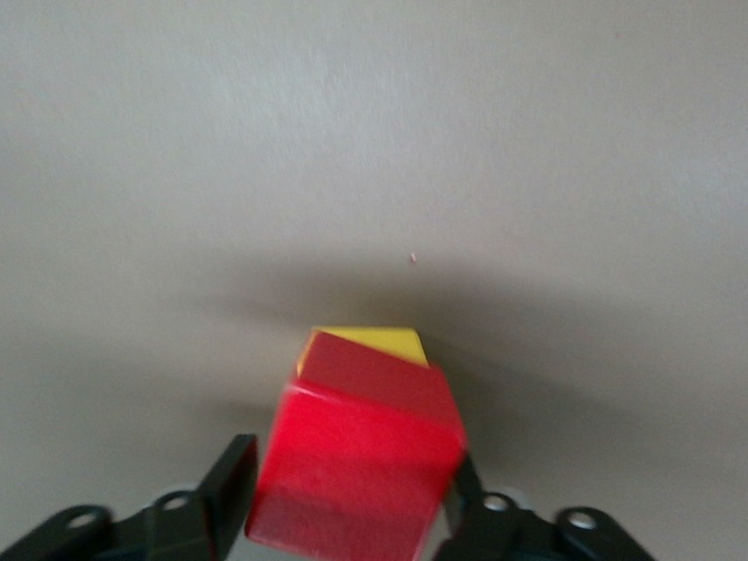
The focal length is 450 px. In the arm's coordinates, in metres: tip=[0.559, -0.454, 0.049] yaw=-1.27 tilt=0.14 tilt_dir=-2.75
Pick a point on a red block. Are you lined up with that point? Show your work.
Red block: pixel (367, 450)
Spot straight below the gripper: (349, 456)
Error right in the picture ≈ 0.008 m
Error up in the picture ≈ 0.025 m
Picture right, in the arm's axes = (cos(yaw), sin(yaw)) = (cos(-1.27), sin(-1.27)) = (0.296, -0.955)
Picture up, in the arm's axes = (-sin(yaw), cos(yaw)) = (0.955, 0.296)
Move = error right × picture right + error up × picture up = 0.008 × (0.296, -0.955) + 0.025 × (0.955, 0.296) = (0.026, 0.000) m
Target = tip + move = (0.559, -0.454) + (0.026, 0.000) = (0.585, -0.454) m
Length of the move = √(0.026² + 0.000²) = 0.026 m
Lined up (within 0.02 m)? 0.026 ≥ 0.02, so no
